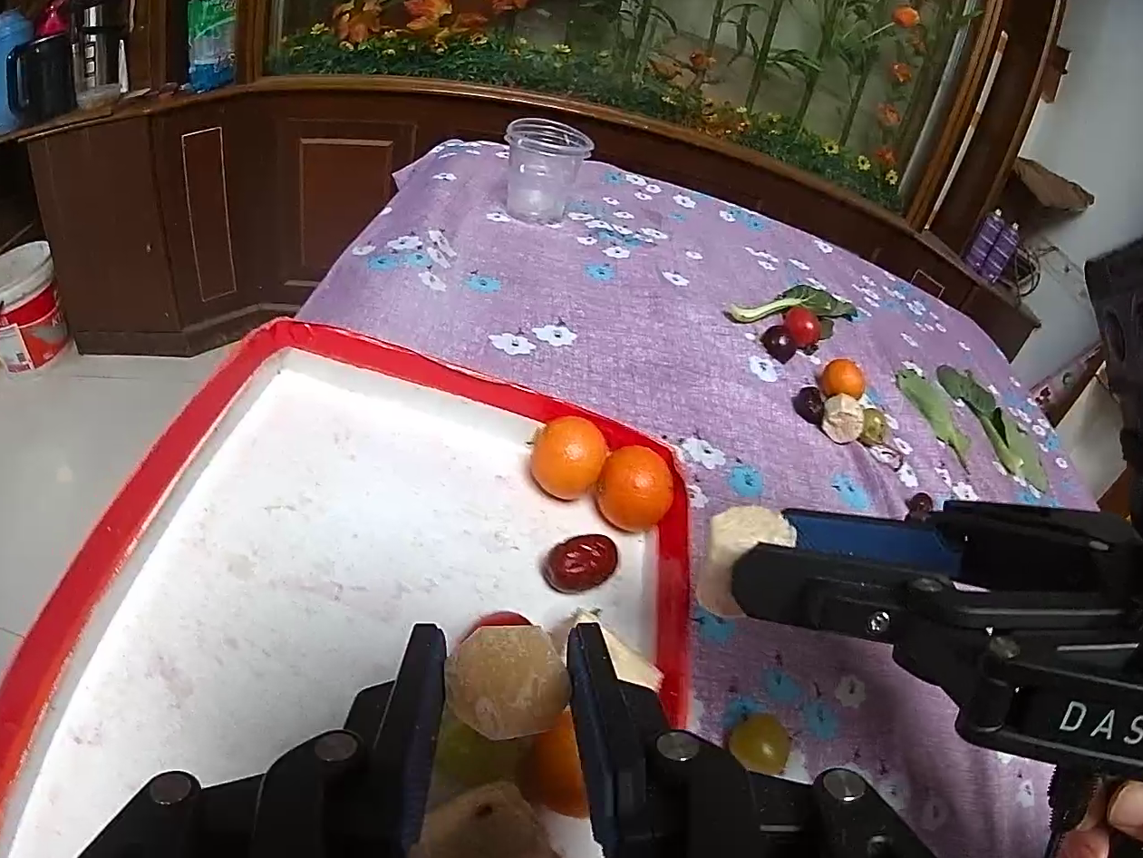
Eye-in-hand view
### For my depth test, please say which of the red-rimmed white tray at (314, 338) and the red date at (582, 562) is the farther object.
The red-rimmed white tray.

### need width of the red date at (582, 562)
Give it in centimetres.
2.1 cm.

